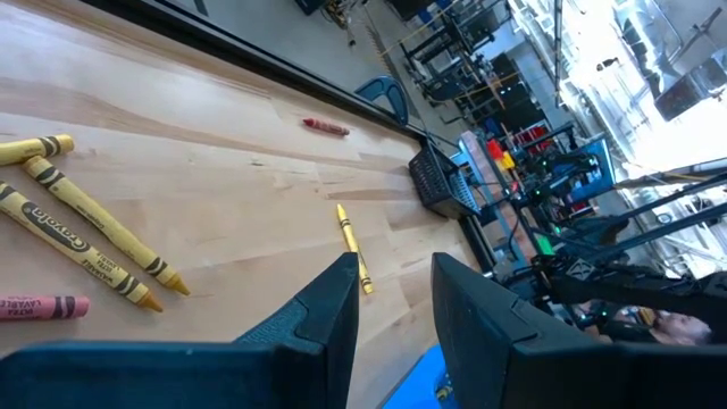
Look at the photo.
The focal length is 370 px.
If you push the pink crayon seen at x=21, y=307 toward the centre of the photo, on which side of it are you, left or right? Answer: left
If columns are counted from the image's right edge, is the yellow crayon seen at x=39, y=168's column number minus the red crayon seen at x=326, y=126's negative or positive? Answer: positive
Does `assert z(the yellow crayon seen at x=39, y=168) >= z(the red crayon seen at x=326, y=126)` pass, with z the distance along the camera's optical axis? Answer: no
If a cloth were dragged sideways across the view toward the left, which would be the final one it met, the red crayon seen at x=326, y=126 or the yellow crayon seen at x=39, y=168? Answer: the yellow crayon
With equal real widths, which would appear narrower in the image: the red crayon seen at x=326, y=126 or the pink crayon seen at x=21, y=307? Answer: the red crayon
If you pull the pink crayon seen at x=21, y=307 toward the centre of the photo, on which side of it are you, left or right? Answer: right
